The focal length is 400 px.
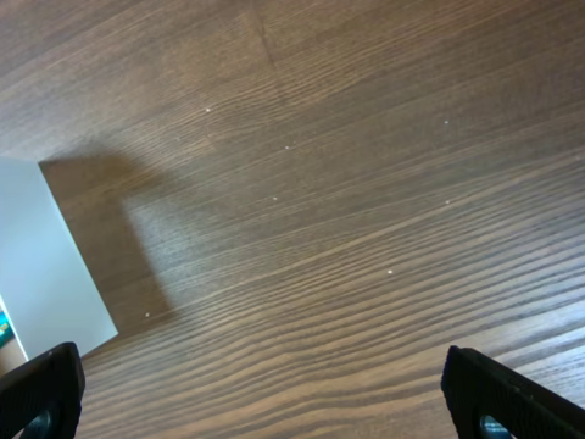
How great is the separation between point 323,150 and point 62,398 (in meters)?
0.282

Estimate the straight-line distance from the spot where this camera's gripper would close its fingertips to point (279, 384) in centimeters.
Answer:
27.9

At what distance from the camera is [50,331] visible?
29.3 centimetres

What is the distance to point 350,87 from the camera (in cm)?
33.1

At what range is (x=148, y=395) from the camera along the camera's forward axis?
36.6 centimetres

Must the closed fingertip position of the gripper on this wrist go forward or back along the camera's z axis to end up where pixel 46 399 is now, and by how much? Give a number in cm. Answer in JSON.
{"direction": "back", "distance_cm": 2.0}

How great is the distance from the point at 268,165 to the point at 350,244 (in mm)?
97

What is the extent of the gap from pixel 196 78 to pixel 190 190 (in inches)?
3.92

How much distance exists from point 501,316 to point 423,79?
0.660 ft

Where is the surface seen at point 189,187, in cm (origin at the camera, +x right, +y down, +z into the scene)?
(-9.3, -2.9, 35.1)

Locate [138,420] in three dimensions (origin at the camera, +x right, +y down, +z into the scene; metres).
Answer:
(-0.147, 0.191, 0.369)

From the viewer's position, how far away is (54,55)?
1.187ft

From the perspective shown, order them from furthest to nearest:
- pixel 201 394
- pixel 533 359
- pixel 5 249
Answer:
pixel 201 394
pixel 533 359
pixel 5 249

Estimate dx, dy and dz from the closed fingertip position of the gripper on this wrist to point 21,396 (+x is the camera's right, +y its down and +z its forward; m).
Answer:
(-0.043, -0.003, -0.027)

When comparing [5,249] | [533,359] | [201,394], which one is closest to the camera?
[5,249]

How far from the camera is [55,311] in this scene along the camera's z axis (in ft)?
1.007

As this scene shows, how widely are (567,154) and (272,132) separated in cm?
23.3

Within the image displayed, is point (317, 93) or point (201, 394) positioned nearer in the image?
point (317, 93)

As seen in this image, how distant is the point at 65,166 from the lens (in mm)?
365

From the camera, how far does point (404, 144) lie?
32.8cm

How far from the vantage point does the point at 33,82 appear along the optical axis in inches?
14.39

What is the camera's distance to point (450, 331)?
1.087 feet

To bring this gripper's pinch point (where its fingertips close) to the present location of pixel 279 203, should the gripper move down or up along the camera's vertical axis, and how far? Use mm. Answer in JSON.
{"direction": "up", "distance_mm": 49}

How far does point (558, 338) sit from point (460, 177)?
0.149 meters

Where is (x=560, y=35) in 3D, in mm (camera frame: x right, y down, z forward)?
(205, -141, 310)

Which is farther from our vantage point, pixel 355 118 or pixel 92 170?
pixel 92 170

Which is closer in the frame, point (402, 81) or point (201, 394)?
point (402, 81)
